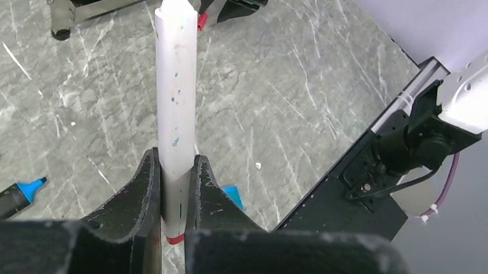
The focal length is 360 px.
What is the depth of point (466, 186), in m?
0.583
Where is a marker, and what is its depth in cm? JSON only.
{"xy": [18, 196], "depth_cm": 35.9}
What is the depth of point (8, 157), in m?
0.386
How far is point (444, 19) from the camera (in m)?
0.655
